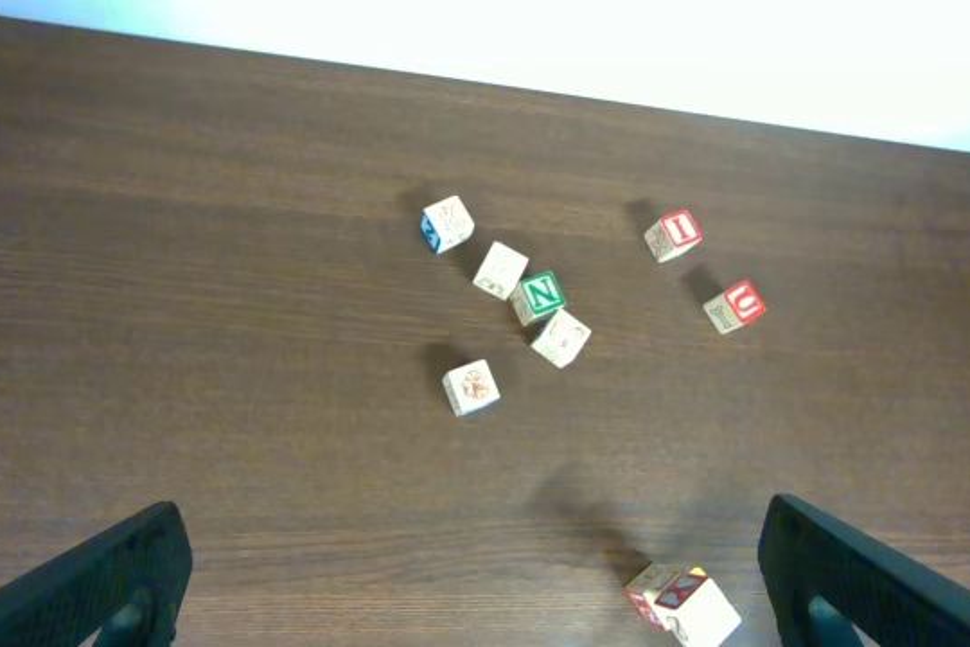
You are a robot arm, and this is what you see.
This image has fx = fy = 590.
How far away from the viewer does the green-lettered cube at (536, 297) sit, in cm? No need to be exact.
Estimated at 45 centimeters.
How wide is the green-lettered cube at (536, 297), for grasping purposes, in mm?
I'd estimate 39 millimeters.
